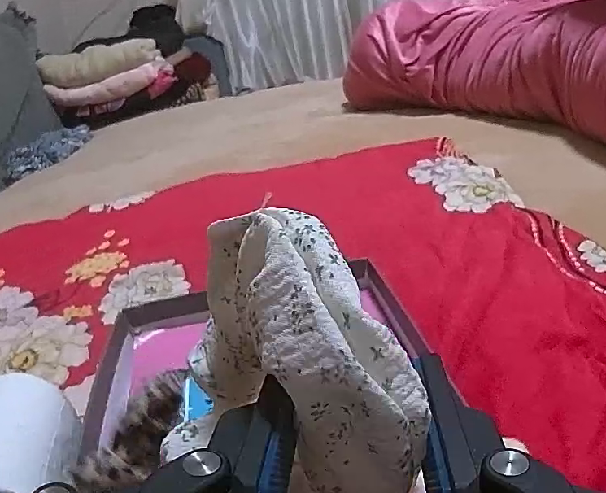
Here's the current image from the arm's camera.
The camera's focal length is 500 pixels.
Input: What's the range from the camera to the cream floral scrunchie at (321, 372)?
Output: Close to 3.3 inches.
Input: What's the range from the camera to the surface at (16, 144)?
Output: Close to 57.6 inches.
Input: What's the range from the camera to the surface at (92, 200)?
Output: Close to 34.7 inches.
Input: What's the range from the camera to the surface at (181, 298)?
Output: Close to 16.7 inches.
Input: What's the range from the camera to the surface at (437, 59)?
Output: Close to 39.4 inches.
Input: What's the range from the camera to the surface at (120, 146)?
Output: Close to 53.2 inches.
